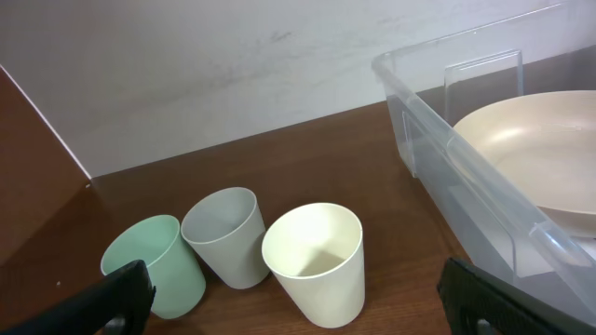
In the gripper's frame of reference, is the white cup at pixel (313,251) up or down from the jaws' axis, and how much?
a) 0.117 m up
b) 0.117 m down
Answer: b
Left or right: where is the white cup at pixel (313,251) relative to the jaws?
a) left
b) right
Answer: b
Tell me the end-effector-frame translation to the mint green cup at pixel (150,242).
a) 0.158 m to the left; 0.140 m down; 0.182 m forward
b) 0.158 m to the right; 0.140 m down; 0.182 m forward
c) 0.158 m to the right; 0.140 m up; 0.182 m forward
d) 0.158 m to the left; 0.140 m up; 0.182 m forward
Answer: a
